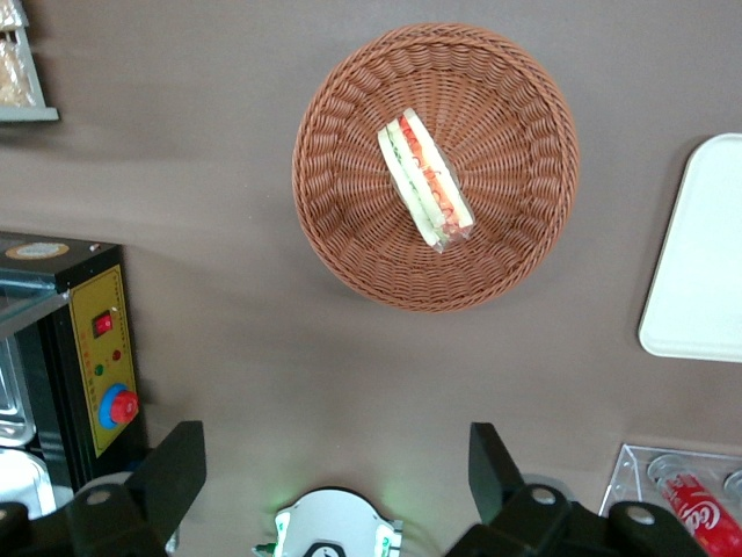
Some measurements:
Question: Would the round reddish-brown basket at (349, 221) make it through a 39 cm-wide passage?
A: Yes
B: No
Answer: A

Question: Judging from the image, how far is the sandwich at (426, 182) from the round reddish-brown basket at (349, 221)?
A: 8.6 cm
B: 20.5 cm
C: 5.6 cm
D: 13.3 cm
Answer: D

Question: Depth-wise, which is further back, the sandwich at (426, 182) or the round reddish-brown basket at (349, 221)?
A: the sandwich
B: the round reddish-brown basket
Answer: B

